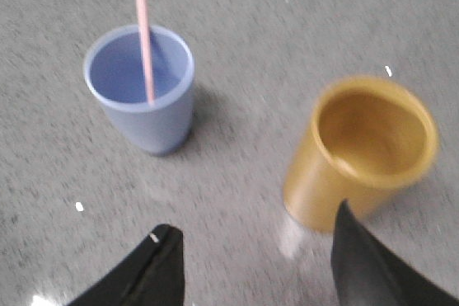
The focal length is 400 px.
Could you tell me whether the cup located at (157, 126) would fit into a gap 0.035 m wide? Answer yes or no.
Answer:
no
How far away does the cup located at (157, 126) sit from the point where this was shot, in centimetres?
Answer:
31.7 cm
